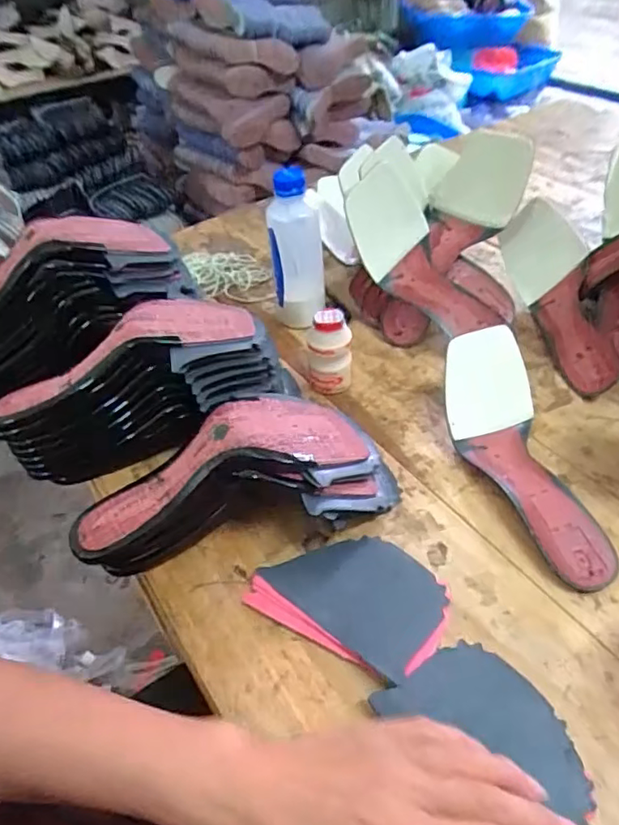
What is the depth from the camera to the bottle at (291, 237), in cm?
62.6
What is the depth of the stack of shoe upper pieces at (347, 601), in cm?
42.8
